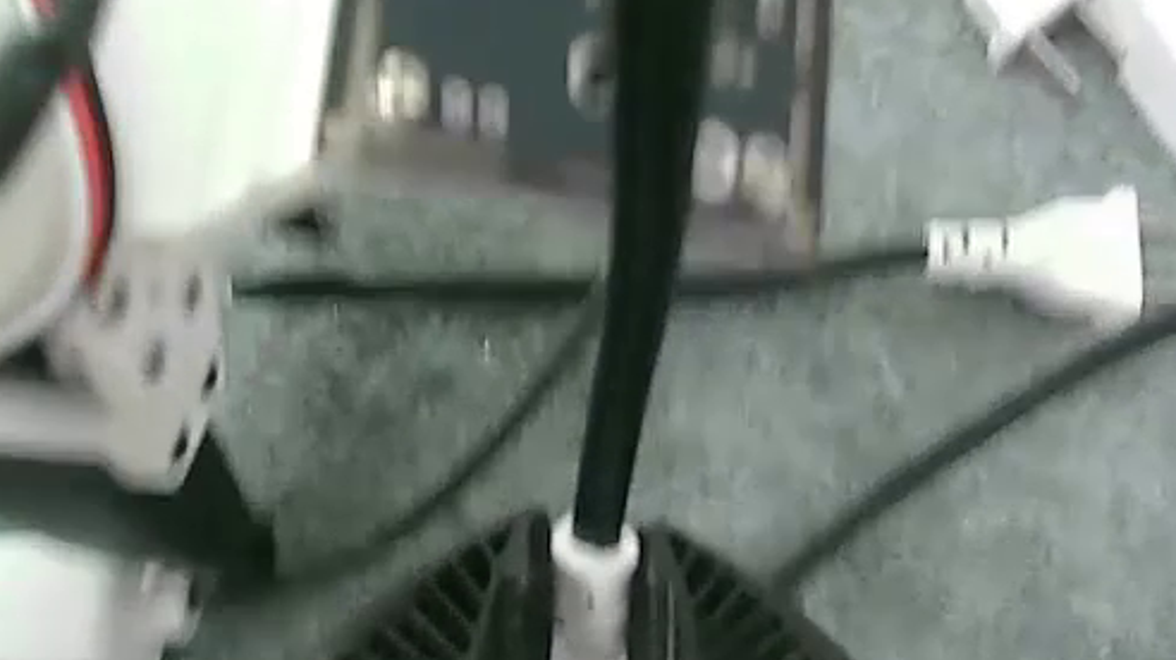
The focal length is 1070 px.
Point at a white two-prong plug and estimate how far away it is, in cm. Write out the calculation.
Pixel: (1069, 254)
Edge pixels: (928, 257), (1141, 257)
Apparent span = 1141 - 928 = 213 px
Physical span ≈ 3.8 cm
Depth = focal length * physical span / apparent span = 1070 * 3.8 / 213 = 19.1 cm
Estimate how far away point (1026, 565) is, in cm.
19.5
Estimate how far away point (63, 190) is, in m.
0.089
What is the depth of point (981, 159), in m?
0.217
